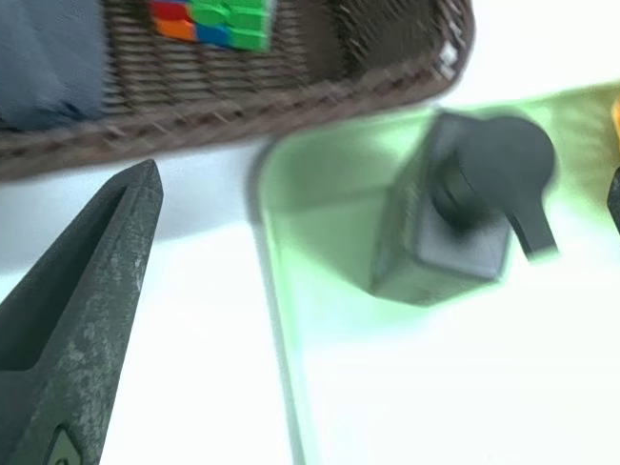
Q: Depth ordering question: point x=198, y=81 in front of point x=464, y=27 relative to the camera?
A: No
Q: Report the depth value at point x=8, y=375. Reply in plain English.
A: From the lens, point x=8, y=375 is about 3.0 inches away.
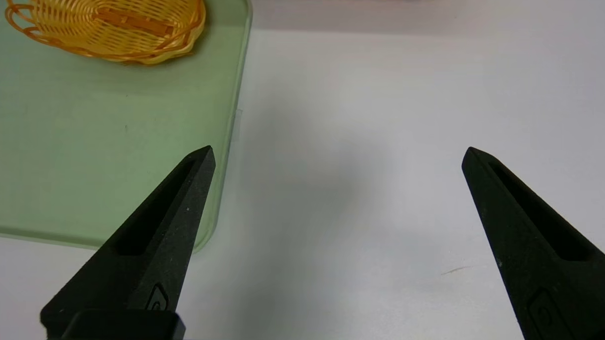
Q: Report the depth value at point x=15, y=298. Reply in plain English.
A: From the lens, point x=15, y=298 is about 11.4 inches away.
